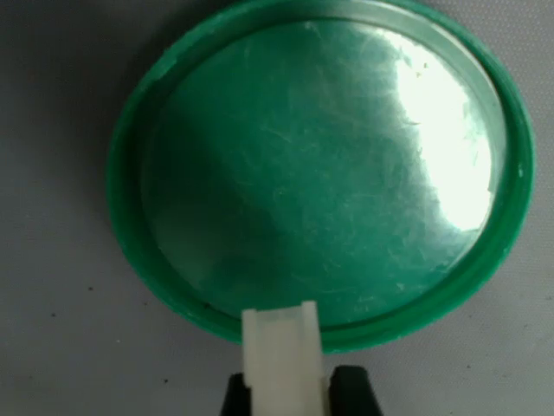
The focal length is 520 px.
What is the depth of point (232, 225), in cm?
11.8
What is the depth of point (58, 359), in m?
0.15
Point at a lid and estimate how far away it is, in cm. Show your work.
Position in the image: (330, 153)
Edges: (110, 164), (530, 183)
Apparent size = √((530 − 110)² + (183 − 164)²) = 420 px
Real size ≈ 8.7 cm
Distance from the camera = focal length × real size / apparent size = 520 × 8.7 / 420 = 10.8 cm
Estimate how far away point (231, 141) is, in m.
0.11
